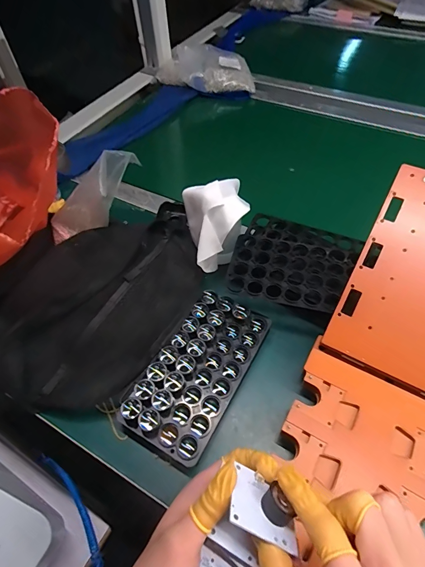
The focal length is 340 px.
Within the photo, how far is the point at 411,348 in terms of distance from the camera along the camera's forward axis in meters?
0.36

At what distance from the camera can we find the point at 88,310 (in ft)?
1.49

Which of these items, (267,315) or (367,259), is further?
(267,315)

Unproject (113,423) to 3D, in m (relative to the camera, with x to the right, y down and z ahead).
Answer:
(-0.113, 0.159, 0.387)

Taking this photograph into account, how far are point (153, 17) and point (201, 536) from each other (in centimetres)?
104.9

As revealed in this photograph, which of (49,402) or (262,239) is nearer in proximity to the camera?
(49,402)

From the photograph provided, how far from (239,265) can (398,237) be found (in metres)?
0.19

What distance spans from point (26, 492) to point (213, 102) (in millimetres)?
876

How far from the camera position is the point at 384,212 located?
0.40 meters

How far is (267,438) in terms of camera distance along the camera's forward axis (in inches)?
14.81

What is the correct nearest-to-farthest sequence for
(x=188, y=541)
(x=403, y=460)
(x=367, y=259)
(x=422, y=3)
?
(x=188, y=541), (x=403, y=460), (x=367, y=259), (x=422, y=3)

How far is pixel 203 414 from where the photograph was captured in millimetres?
369

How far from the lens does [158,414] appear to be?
0.36 metres

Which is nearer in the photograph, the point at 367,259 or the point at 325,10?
the point at 367,259

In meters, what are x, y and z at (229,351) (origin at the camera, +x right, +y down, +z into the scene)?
(0.021, 0.083, 0.414)

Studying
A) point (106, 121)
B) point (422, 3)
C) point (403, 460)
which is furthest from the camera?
point (422, 3)

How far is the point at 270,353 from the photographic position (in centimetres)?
43.4

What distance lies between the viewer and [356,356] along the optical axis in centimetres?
37.3

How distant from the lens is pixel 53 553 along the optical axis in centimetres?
46.0

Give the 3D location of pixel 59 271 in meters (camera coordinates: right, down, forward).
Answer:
(-0.212, -0.017, 0.471)

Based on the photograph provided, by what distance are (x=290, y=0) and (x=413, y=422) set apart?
1.31 m

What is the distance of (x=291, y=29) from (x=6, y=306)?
1.23 metres

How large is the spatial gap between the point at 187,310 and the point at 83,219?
0.29 metres
